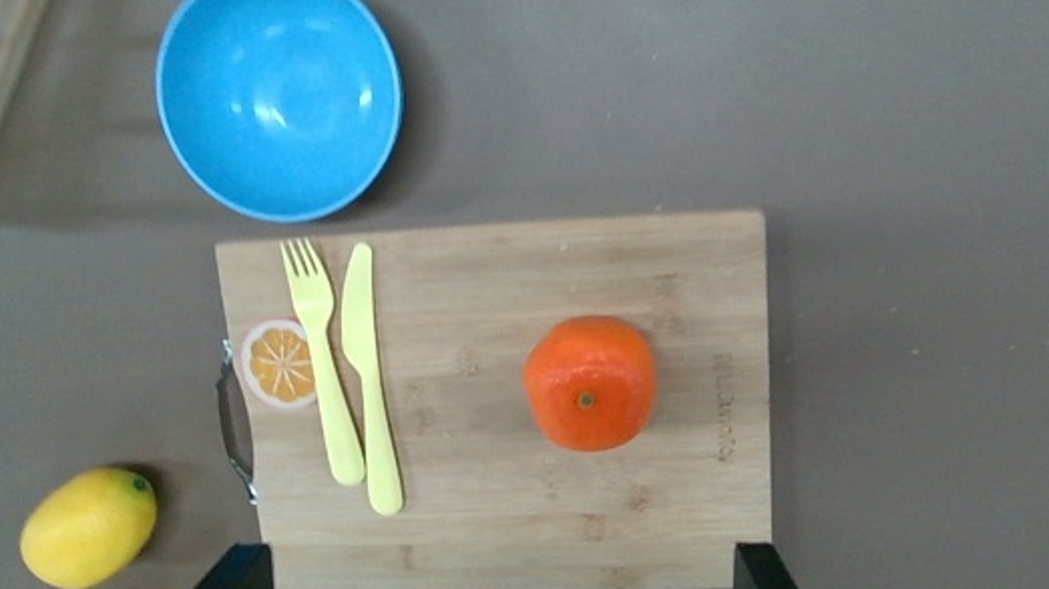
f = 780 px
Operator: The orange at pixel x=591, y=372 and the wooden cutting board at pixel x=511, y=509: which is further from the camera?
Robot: Of the orange at pixel x=591, y=372 and the wooden cutting board at pixel x=511, y=509, the one with the larger depth is the wooden cutting board.
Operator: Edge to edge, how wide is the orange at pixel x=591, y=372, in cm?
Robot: The span of the orange at pixel x=591, y=372 from edge to edge is 7.2 cm.
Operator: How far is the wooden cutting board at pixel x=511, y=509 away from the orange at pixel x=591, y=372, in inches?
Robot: The direct distance between the wooden cutting board at pixel x=511, y=509 and the orange at pixel x=591, y=372 works out to 5.3 in.
